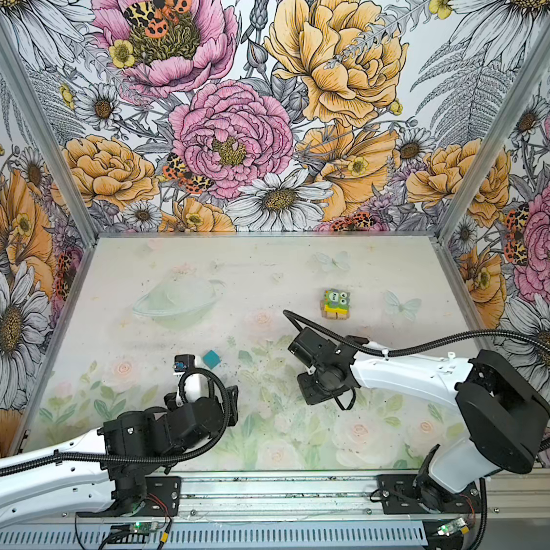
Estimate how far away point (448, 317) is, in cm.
104.0
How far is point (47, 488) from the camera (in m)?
0.494
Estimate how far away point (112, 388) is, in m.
0.904
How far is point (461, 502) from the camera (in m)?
0.746
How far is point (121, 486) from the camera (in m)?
0.646
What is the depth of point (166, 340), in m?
0.984
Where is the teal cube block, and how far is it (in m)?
(211, 358), 0.934 m
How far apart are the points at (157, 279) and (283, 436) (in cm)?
57.4
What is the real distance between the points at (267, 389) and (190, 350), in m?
0.224
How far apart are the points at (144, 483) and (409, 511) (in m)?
0.520
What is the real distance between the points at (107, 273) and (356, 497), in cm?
88.7
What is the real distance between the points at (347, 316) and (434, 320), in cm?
24.8
